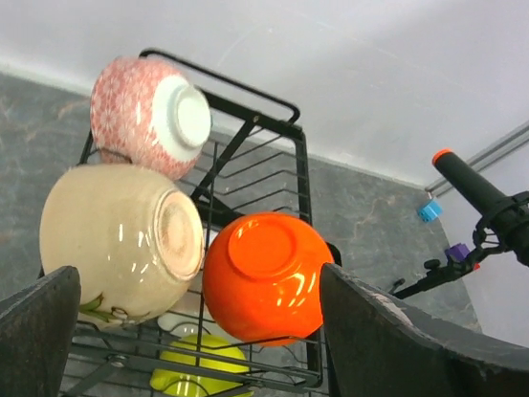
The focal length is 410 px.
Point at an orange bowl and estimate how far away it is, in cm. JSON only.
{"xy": [269, 254], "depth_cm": 29.7}
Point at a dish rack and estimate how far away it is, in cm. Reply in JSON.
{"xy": [249, 176], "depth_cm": 73.3}
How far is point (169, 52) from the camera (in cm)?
64.3
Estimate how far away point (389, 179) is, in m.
0.91
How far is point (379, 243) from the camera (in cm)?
79.2
